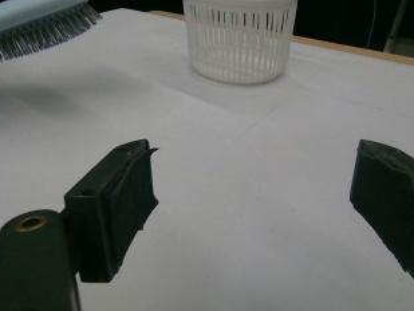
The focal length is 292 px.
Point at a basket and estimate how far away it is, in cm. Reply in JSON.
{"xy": [240, 32], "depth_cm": 29.8}
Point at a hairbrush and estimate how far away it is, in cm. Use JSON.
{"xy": [31, 23], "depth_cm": 25.1}
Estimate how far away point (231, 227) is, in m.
0.181
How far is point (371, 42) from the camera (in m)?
1.490
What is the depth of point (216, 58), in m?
0.326
